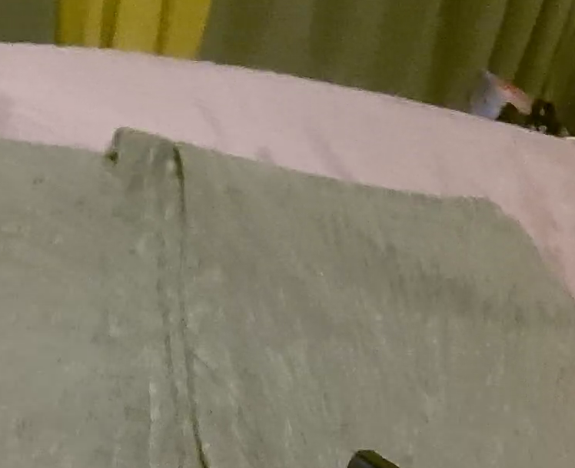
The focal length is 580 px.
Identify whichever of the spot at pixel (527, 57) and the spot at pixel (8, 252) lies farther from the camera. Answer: The more distant is the spot at pixel (527, 57).
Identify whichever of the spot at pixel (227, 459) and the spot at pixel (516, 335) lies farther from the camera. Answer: The more distant is the spot at pixel (516, 335).
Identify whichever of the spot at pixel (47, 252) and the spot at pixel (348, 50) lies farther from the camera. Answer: The more distant is the spot at pixel (348, 50).
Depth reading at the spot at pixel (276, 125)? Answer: It's 42.9 centimetres away.
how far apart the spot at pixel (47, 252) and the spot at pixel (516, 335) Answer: 23.9 centimetres or so.
